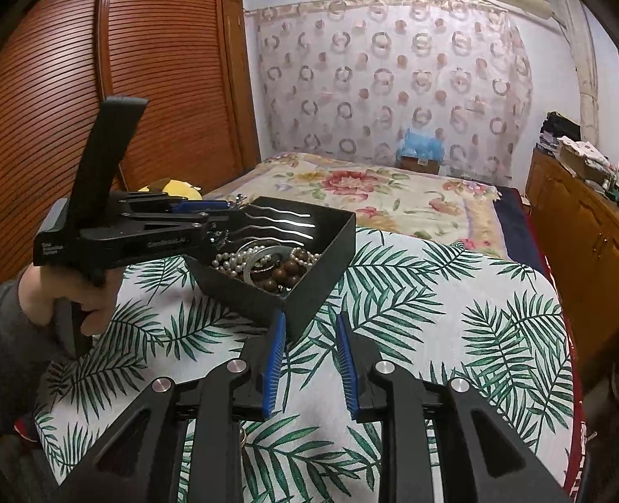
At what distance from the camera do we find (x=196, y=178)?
3.612 feet

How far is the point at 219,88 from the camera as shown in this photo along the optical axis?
1.055m

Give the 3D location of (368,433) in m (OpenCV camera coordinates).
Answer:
(0.040, 0.123, 0.132)

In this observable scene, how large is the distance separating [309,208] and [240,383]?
0.722 ft

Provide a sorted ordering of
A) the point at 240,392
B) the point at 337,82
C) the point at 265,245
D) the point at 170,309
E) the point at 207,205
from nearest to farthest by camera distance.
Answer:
the point at 240,392
the point at 207,205
the point at 170,309
the point at 265,245
the point at 337,82

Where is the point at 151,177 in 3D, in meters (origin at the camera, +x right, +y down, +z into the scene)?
(-0.662, -0.314, 0.857)

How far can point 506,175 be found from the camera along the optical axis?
4.815ft

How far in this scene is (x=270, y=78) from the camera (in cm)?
183.9

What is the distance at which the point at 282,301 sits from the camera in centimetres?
16.5

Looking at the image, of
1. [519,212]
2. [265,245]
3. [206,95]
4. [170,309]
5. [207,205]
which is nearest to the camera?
[207,205]

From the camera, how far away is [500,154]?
1.407 metres

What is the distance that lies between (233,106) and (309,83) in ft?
3.109

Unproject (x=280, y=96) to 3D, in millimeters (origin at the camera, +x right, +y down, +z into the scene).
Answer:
(-266, -1403, 1926)

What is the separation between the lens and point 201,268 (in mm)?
211

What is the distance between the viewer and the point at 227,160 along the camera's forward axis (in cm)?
127.3

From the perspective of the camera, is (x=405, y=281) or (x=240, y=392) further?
(x=405, y=281)

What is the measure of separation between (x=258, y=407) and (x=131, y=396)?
0.192 m

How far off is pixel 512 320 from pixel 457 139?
6.317 feet

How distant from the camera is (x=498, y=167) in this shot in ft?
4.828

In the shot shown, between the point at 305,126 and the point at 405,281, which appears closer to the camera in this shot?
the point at 405,281

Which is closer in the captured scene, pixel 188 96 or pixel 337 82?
pixel 188 96

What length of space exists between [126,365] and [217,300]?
0.125 metres

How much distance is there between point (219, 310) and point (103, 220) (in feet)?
0.490
